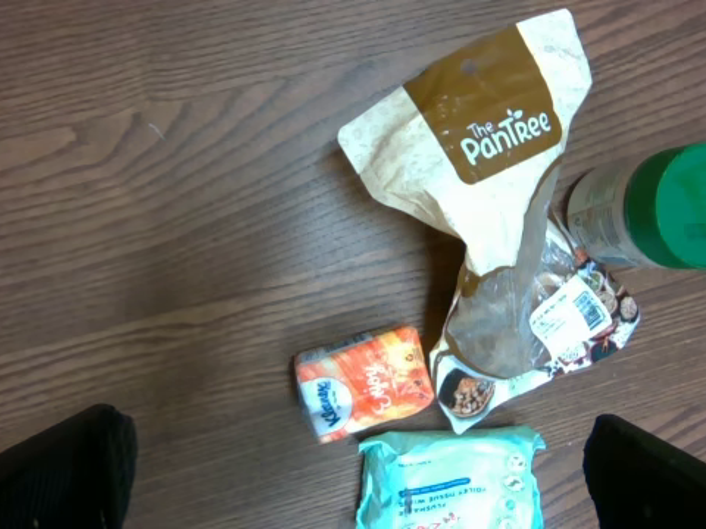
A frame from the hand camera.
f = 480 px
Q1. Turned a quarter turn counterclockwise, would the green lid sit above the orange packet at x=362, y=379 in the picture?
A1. Yes

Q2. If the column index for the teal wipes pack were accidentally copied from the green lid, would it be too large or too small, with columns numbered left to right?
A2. Too large

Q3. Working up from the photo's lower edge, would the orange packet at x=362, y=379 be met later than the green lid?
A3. No

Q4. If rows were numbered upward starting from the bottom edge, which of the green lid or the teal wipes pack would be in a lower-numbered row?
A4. The teal wipes pack

